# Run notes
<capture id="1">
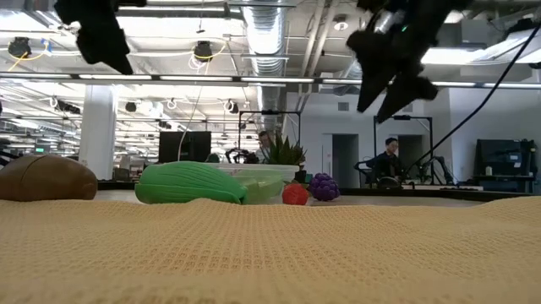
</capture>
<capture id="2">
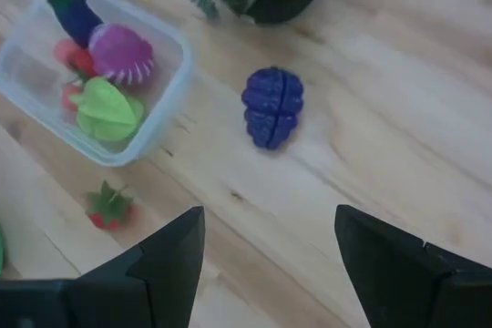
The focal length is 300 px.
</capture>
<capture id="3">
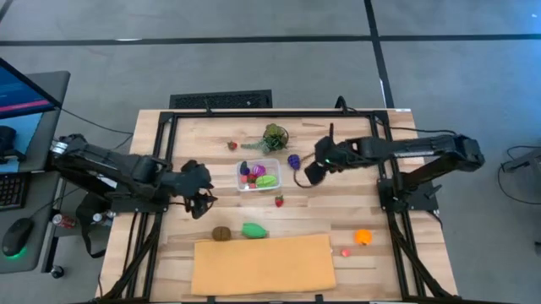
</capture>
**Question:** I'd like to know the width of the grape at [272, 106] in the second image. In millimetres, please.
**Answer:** About 43mm.

